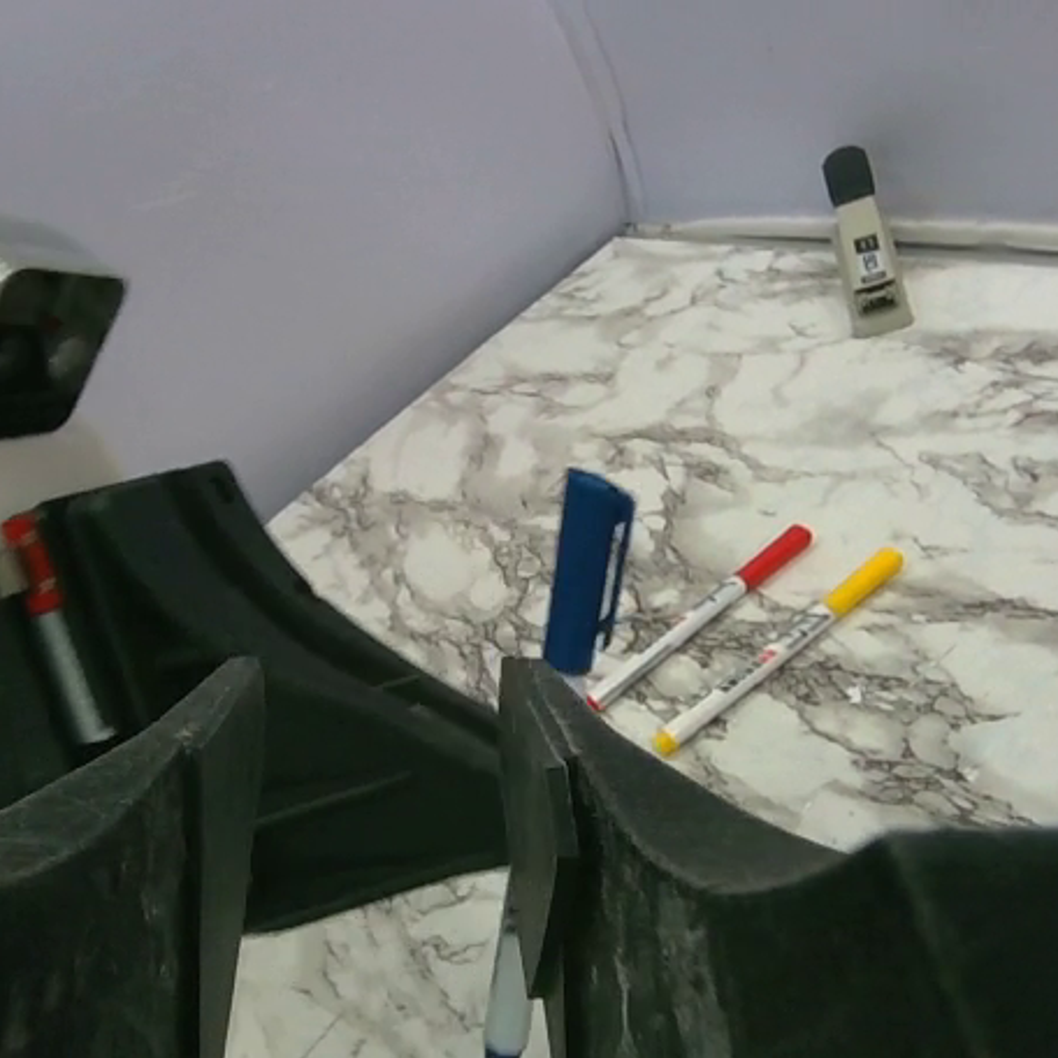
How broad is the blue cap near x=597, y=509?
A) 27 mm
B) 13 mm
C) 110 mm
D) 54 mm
B
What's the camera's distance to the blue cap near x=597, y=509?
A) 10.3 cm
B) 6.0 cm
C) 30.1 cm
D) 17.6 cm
D
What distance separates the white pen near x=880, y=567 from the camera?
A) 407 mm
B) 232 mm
A
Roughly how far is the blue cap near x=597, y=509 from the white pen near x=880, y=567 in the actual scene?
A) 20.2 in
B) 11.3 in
B
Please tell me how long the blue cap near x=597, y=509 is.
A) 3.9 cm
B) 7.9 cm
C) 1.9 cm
A
